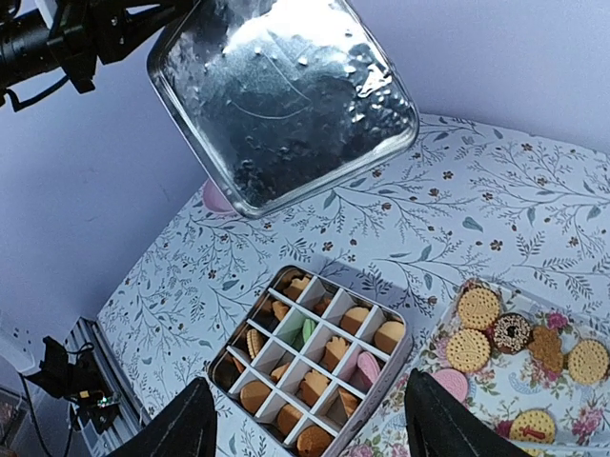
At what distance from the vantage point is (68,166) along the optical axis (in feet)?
1.765

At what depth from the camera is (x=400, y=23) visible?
443 millimetres

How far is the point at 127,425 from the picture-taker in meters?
0.406

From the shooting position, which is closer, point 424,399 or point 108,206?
point 424,399

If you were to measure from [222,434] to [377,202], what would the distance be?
39.5 cm

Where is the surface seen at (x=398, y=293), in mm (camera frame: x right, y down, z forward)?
(113, 82, 380)

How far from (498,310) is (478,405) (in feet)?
0.337

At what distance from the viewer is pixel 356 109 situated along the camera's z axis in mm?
201

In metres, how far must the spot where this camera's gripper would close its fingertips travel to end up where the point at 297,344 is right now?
0.281

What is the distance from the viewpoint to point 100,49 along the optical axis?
0.185 metres

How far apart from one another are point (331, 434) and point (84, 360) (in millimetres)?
537

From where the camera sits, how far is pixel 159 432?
6.0cm

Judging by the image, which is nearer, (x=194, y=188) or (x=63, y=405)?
(x=63, y=405)

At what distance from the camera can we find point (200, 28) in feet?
0.726

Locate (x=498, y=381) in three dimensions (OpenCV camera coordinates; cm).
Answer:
(19.6, 15.8, 26.6)

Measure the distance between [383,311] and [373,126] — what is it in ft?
0.687

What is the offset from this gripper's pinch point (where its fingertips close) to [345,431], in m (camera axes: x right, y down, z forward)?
(0.035, 0.139, 0.167)

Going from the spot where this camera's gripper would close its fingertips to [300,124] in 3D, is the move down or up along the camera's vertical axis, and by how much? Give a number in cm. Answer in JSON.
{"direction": "up", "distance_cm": 12.6}

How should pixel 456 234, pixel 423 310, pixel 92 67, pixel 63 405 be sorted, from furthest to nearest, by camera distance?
pixel 63 405
pixel 456 234
pixel 423 310
pixel 92 67

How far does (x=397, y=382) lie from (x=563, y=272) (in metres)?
0.234

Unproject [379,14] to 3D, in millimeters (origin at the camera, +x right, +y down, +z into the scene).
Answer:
(121, -351, 450)

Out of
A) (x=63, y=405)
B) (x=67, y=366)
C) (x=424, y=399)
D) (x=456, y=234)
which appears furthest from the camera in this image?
(x=63, y=405)

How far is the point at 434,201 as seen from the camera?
17.26 inches

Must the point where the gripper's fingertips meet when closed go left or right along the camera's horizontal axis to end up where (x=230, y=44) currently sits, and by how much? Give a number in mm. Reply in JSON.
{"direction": "left", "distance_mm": 59}

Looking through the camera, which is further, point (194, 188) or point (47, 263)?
point (194, 188)

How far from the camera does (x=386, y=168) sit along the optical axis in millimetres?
516

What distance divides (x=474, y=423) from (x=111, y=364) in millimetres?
639
